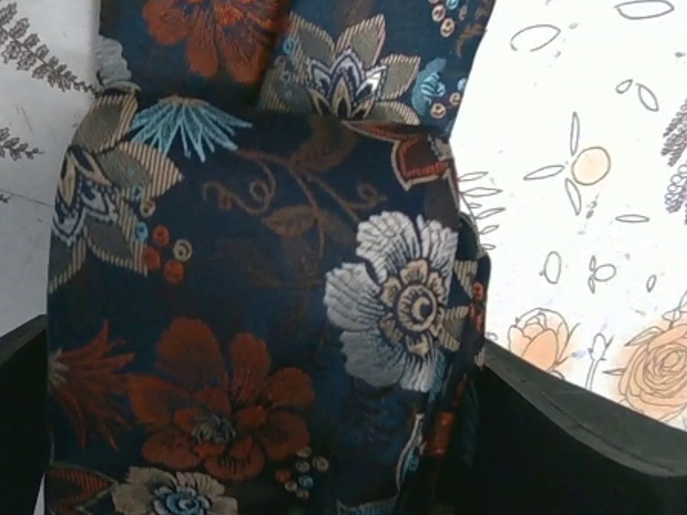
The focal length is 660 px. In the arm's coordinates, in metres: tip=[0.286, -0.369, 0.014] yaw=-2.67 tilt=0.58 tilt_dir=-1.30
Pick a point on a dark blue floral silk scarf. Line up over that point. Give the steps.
Dark blue floral silk scarf: pixel (267, 261)
Going straight down, the gripper lands at: (249, 329)
Offset right in the picture ≈ -0.002 m
Offset up in the picture ≈ 0.031 m
Picture right, in the arm's axes = (cos(yaw), sin(yaw)) = (cos(-2.67), sin(-2.67)) = (-0.891, -0.454)
Picture up, in the arm's axes = (-sin(yaw), cos(yaw)) = (0.454, -0.891)
Move = offset right × picture right + offset up × picture up = -0.002 × (-0.891, -0.454) + 0.031 × (0.454, -0.891) = (0.016, -0.027) m
Target = tip + move = (0.286, -0.369) + (0.016, -0.027) = (0.302, -0.396) m
Length of the move = √(0.016² + (-0.027)²) = 0.031 m
Already lined up (within 0.02 m)? 0.031 ≥ 0.02, so no
